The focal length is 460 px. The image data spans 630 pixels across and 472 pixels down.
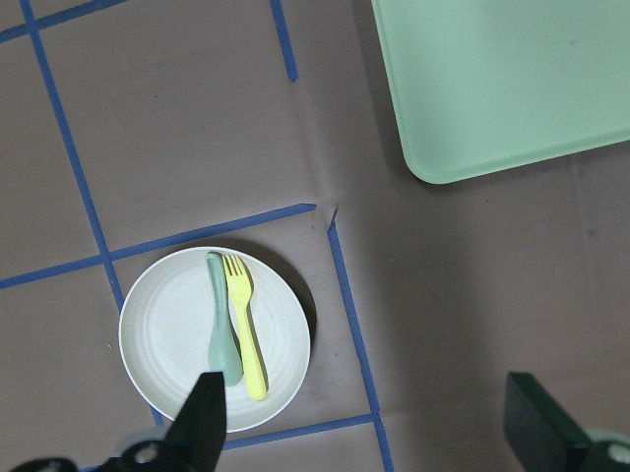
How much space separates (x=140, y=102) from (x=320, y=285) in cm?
25.9

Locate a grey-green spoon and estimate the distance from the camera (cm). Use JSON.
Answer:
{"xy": [221, 329], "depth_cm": 48.2}

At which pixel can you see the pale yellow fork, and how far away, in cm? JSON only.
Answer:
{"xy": [244, 325], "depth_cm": 47.4}

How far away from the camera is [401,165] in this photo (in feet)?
1.470

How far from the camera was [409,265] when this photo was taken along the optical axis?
18.21 inches

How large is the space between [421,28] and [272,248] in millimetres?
257

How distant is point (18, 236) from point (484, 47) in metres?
0.511

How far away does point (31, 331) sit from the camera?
0.502 metres

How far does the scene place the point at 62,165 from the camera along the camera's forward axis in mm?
470

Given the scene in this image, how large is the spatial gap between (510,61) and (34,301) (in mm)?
547

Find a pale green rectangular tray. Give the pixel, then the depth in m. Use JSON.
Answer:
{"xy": [512, 80], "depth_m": 0.426}

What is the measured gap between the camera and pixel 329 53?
0.436 metres

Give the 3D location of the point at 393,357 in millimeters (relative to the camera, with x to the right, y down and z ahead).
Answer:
(78, 129, 479)

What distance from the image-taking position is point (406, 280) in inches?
18.31

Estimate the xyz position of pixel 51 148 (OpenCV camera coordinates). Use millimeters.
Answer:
(-276, -89, 468)

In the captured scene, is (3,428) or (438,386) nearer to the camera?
(438,386)

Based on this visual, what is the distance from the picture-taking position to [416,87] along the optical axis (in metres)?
0.433

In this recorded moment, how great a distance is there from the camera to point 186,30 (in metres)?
0.442

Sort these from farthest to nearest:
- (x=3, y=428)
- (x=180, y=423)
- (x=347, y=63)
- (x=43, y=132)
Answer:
(x=3, y=428)
(x=43, y=132)
(x=347, y=63)
(x=180, y=423)

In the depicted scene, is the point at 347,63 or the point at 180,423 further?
the point at 347,63
